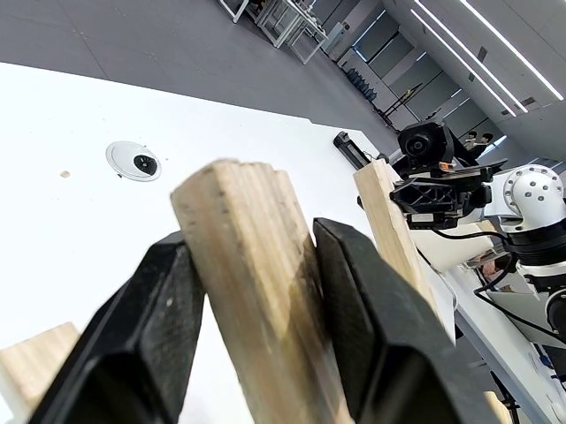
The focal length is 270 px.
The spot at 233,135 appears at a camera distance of 45.7 centimetres.
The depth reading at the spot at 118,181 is 26.1 centimetres.
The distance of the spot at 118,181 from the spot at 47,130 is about 7.4 centimetres.
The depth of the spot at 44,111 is 25.2 centimetres.
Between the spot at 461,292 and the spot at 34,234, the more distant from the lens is the spot at 461,292.
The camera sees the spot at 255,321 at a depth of 6.3 centimetres.
